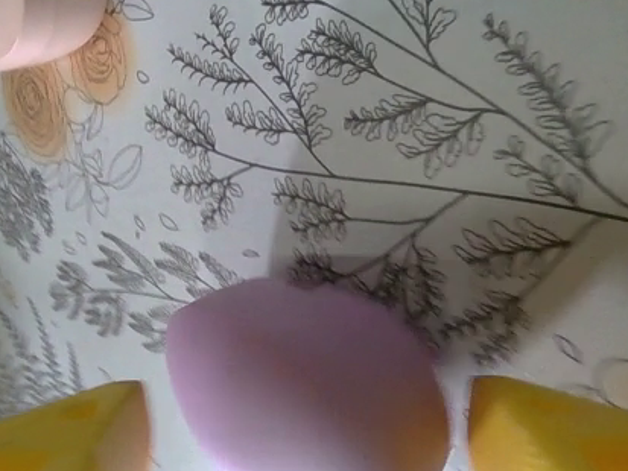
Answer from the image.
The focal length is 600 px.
How far does the lilac case seen at (306, 404) lie from the point of view of this shot?
1. 3.5 inches
2. 7.6 inches

1

How far does the point at (374, 354) lie from the point of view of this shot?
1. 2.1 inches
2. 3.8 inches

2

How far does the point at (66, 75) lie from the point of view of this shot?
1. 3.3 inches
2. 6.4 inches

2

How far does the point at (57, 26) lie from the point of view of this shot?
1. 3.2 inches
2. 5.2 inches

2

How far does the point at (496, 192) lie from the point of view of this shot?
1. 3.7 inches
2. 1.3 inches
3. 2.2 inches

1

